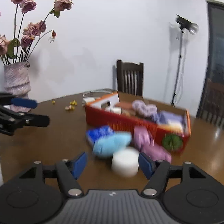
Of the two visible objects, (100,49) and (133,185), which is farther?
(100,49)

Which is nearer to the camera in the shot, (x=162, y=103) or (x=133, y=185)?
(x=133, y=185)

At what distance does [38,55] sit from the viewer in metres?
0.557

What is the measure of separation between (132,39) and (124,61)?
24.7 cm

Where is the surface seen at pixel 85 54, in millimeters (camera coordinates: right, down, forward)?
(-169, -380, 771)

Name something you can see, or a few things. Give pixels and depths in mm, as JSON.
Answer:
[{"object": "dark blue pack", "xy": [99, 133], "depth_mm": 341}, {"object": "pink cloth", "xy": [149, 143], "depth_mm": 290}, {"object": "brown table", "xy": [57, 138], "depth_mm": 352}, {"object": "red box", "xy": [123, 121], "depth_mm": 360}, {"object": "lilac cloth", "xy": [168, 118], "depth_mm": 435}]

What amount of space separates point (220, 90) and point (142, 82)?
80.1cm

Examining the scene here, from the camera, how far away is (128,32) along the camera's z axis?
971 millimetres

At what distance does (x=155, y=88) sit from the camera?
1680 mm

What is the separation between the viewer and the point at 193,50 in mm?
1426

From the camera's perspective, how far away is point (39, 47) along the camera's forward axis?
542 millimetres

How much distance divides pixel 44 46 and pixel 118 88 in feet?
2.110

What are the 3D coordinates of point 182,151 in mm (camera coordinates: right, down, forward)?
(191, 105, 300)

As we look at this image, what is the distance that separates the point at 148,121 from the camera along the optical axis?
48.9 cm

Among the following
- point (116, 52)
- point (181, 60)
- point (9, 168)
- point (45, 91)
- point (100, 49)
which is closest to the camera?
point (9, 168)

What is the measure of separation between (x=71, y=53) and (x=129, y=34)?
0.590 metres

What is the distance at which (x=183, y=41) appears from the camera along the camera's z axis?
4.745 feet

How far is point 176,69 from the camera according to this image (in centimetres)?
172.5
